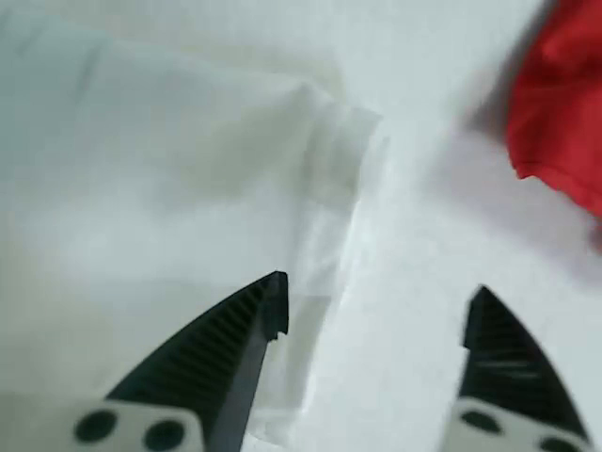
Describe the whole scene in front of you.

A piece of white fabric lies on a pale surface on the left, with part of a red cloth-like item at the upper right. The two dark fingers of my gripper reach in from the bottom edge, with the left one over the white fabric.

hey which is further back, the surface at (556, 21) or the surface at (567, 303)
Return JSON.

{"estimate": "surface at (567, 303)"}

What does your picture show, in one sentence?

It shows my open gripper above a pale surface with a white piece of fabric on the left and a red cloth-like item in the upper right corner.

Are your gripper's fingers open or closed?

Open, with a gap between them

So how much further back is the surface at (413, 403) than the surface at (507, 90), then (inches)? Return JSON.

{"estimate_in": 1.2}

